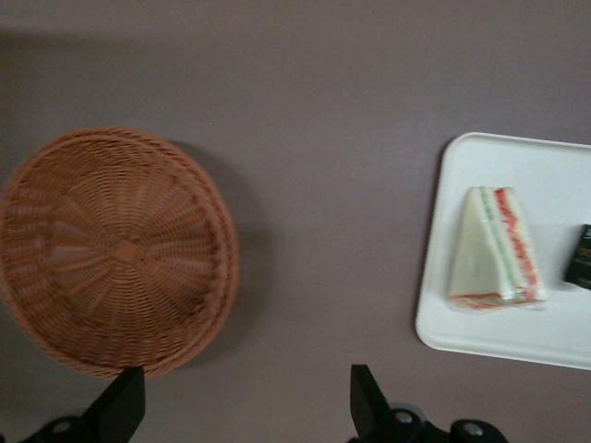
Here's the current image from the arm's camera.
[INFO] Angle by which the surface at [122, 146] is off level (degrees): 60 degrees
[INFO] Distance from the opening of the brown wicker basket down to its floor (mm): 44 mm
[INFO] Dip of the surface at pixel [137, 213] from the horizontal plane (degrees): 2 degrees
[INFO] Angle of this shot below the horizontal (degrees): 84 degrees
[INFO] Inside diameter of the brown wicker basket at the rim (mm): 271 mm
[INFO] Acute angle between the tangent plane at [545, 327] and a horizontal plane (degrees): 0 degrees
